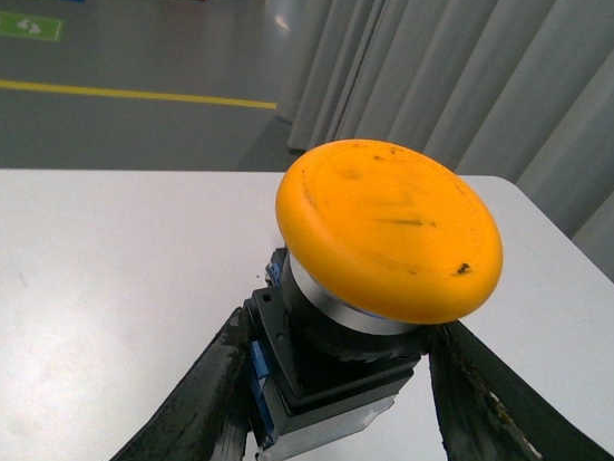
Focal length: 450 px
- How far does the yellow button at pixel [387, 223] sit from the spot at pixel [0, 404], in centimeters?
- 27.3 cm.
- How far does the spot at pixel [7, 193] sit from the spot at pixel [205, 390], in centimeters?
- 36.9 cm.
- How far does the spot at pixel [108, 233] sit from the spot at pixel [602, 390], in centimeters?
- 43.7 cm.
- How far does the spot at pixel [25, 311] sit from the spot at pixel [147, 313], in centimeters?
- 7.8 cm.
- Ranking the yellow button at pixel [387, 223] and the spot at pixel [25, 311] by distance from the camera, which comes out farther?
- The spot at pixel [25, 311].
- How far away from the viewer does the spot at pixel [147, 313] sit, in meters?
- 0.313 m.
